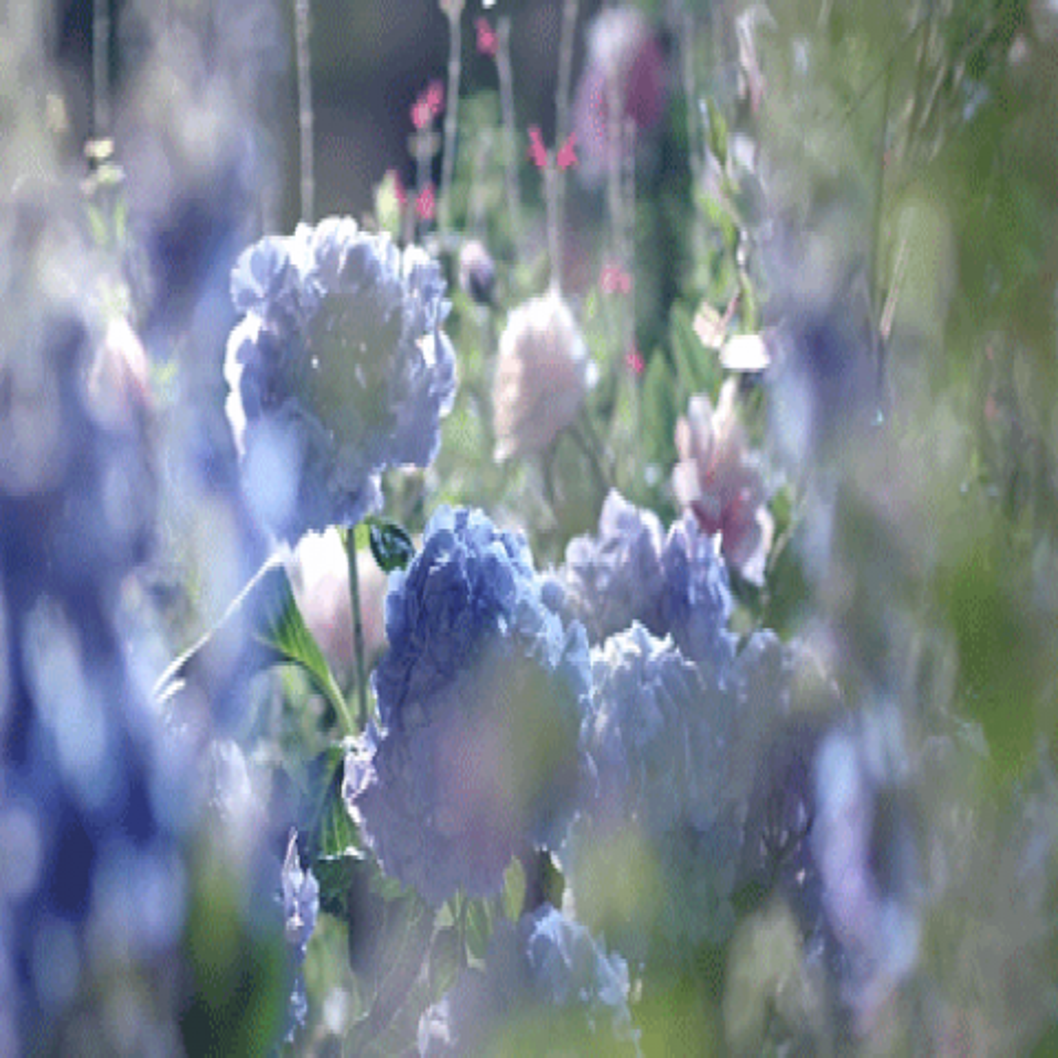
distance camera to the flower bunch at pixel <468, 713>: 1.1 m
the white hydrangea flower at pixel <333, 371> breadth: 0.1 m
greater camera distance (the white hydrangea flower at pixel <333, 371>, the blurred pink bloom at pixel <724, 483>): the blurred pink bloom
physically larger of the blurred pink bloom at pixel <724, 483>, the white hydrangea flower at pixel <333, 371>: the white hydrangea flower
